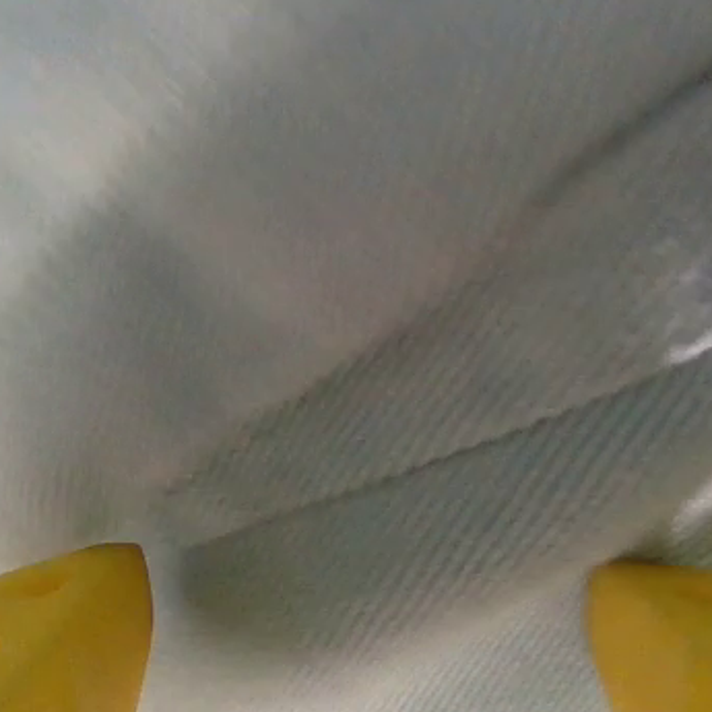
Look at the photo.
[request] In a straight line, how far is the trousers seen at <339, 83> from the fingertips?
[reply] ~2.3 inches
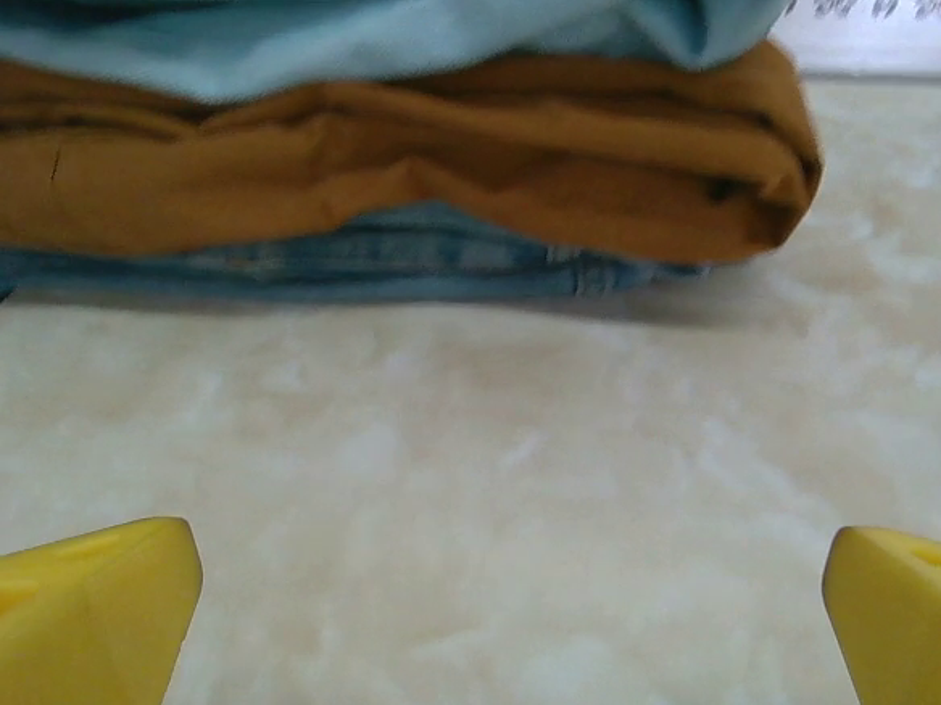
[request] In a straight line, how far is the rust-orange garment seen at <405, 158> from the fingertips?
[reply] ~5.9 inches
